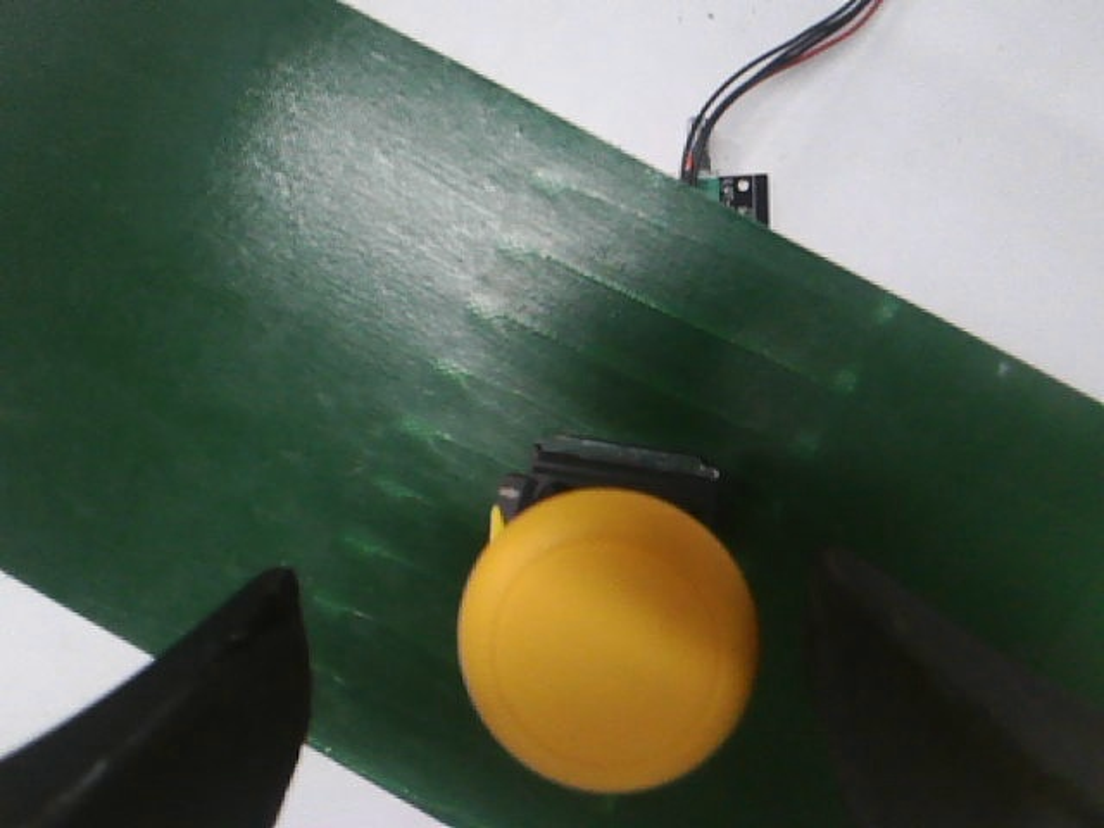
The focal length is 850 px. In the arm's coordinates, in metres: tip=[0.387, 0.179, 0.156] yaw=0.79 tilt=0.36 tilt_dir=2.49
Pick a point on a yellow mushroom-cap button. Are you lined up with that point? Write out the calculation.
Yellow mushroom-cap button: pixel (611, 630)
Going straight down, the gripper lands at: (568, 626)
Offset right in the picture ~ 0.006 m
Offset up in the picture ~ 0.003 m
Picture right, in the arm's axes = (cos(yaw), sin(yaw)) = (cos(0.79), sin(0.79)) = (0.704, 0.710)
Picture up, in the arm's axes = (-sin(yaw), cos(yaw)) = (-0.710, 0.704)
Move = offset right * picture right + offset up * picture up = 0.006 * (0.704, 0.710) + 0.003 * (-0.710, 0.704) = (0.002, 0.006) m
Goal = tip + move = (0.387, 0.179) + (0.002, 0.006) = (0.389, 0.185) m
Length of the move = sqrt(0.002**2 + 0.006**2) = 0.006 m
Lined up (within 0.02 m)? 0.006 < 0.02, so yes
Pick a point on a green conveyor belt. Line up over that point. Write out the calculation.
Green conveyor belt: pixel (316, 271)
Going straight down, the gripper lands at: (568, 626)
Offset right in the picture ~ -0.056 m
Offset up in the picture ~ 0.059 m
Picture right, in the arm's axes = (cos(yaw), sin(yaw)) = (cos(0.79), sin(0.79)) = (0.704, 0.710)
Picture up, in the arm's axes = (-sin(yaw), cos(yaw)) = (-0.710, 0.704)
Move = offset right * picture right + offset up * picture up = -0.056 * (0.704, 0.710) + 0.059 * (-0.710, 0.704) = (-0.081, 0.002) m
Goal = tip + move = (0.387, 0.179) + (-0.081, 0.002) = (0.306, 0.181) m
Length of the move = sqrt((-0.081)**2 + 0.002**2) = 0.081 m
Already lined up (within 0.02 m)? 0.081 >= 0.02, so no
